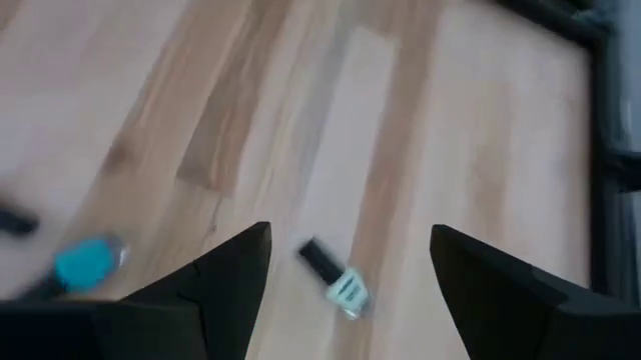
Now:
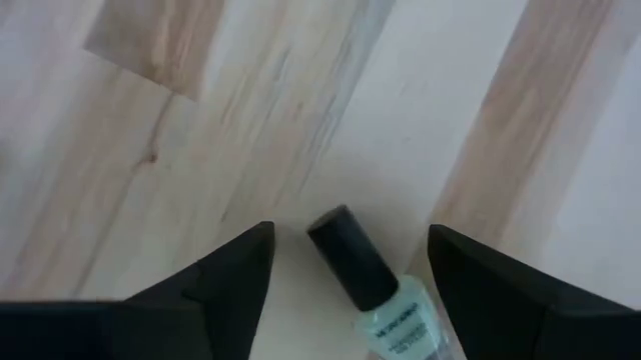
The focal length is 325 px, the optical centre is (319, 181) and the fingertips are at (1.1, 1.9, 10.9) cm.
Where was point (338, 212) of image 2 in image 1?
[311, 241]
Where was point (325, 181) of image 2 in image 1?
[301, 231]
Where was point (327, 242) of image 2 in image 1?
[309, 254]
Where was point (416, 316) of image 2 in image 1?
[354, 282]
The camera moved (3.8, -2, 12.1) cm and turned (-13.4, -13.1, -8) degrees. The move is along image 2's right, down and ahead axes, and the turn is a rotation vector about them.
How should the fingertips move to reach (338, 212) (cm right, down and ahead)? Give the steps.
In image 1: (311, 241)
Lens distortion: small
Corrected for the turn = (311, 241) rotated by (13.4, 13.1, 8) degrees = (383, 168)
Parallax in x = 383 - 338 = 45 px
Pixels from centre = 383 - 319 = 64 px
Depth = (focal length * move right - pixels from centre * move ahead) / parallax = (325 * 3.8 - 64 * 12.1) / 45 = (1235 - 774.4) / 45 = 460.6 / 45 = 10.2 cm
Right of the camera = (x - centre x) * depth / focal length = (338 - 319) * 10.2 / 325 = 0.6 cm
Down from the camera = (y - centre y) * depth / focal length = (212 - 181) * 10.2 / 325 = 1.0 cm
Offset = (right, down, depth) - fingertips = (0.6, 1.0, 10.2) - (1.1, 1.9, 10.9) = (-0.5, -0.9, -0.7) cm
Would the fingertips close on that exact spot? yes
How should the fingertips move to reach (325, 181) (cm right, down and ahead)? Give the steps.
In image 1: (301, 231)
Lens distortion: small
Corrected for the turn = (301, 231) rotated by (13.4, 13.1, 8) degrees = (374, 157)
Parallax in x = 374 - 325 = 49 px
Pixels from centre = 374 - 319 = 55 px
Depth = (focal length * move right - pixels from centre * move ahead) / parallax = (325 * 3.8 - 55 * 12.1) / 49 = (1235 - 665.5) / 49 = 569.5 / 49 = 11.6 cm
Right of the camera = (x - centre x) * depth / focal length = (325 - 319) * 11.6 / 325 = 0.2 cm
Down from the camera = (y - centre y) * depth / focal length = (181 - 181) * 11.6 / 325 = 0.0 cm
Offset = (right, down, depth) - fingertips = (0.2, 0.0, 11.6) - (1.1, 1.9, 10.9) = (-0.9, -1.9, 0.7) cm
Would the fingertips close on that exact spot? maybe
